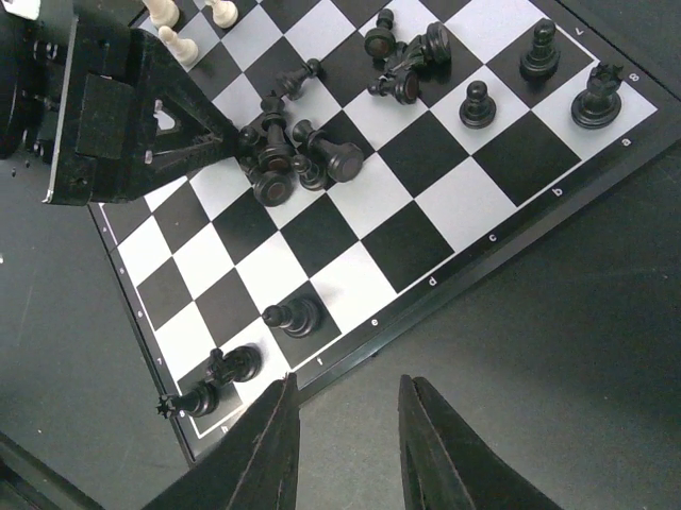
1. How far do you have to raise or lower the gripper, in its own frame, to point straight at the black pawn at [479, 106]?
Up 2.0 inches.
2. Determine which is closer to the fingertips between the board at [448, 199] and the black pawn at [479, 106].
The board.
